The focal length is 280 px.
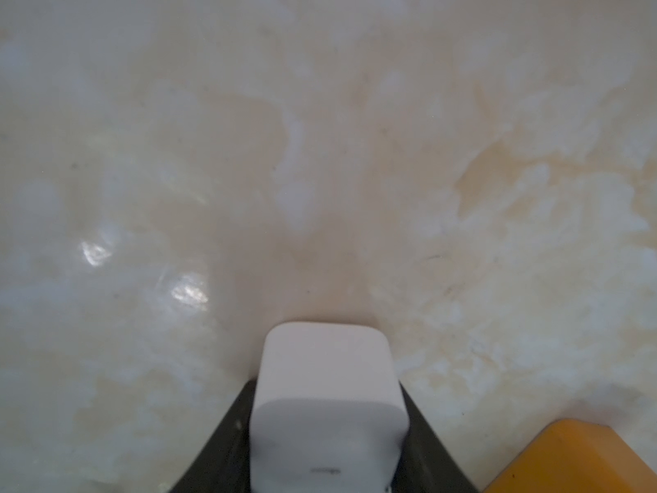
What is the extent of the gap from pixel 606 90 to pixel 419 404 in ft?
0.37

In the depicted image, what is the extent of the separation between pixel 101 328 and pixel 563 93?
0.446ft

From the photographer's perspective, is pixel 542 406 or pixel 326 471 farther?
pixel 542 406

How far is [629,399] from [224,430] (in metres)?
0.19

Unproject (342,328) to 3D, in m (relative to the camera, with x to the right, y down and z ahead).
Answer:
(0.004, 0.023, 0.085)

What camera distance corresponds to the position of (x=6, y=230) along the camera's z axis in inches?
2.48

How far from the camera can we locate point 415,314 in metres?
0.09

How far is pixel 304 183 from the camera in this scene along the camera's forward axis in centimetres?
6.9

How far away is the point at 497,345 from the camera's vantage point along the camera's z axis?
0.11 metres

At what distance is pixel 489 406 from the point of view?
0.12m

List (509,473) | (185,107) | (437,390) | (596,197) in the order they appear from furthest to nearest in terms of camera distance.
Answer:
(509,473)
(437,390)
(596,197)
(185,107)

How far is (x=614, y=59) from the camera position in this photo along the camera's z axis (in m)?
0.07

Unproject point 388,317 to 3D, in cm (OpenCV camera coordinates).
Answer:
(2.0, 2.2, 9.2)

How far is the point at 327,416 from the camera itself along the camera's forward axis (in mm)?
67

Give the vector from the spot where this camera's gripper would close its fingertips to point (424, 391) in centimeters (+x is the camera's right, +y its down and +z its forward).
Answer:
(3.9, 0.5, 1.5)

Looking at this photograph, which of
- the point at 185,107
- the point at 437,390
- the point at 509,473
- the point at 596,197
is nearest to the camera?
the point at 185,107

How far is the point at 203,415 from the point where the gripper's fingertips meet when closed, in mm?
43

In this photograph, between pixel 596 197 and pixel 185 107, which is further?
pixel 596 197

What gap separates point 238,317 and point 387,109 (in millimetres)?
67

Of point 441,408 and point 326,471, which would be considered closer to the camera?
point 326,471

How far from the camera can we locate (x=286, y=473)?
0.07m

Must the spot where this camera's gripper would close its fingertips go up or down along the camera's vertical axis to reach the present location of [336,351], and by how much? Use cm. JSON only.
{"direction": "up", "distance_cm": 2.1}

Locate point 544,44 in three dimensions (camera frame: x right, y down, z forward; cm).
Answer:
(5.0, -4.4, 6.4)

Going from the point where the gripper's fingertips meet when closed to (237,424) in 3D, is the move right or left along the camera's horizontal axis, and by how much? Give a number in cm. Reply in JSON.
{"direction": "left", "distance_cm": 2.3}

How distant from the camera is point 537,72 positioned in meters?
0.07

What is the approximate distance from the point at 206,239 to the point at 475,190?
0.07m

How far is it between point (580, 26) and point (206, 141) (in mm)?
90
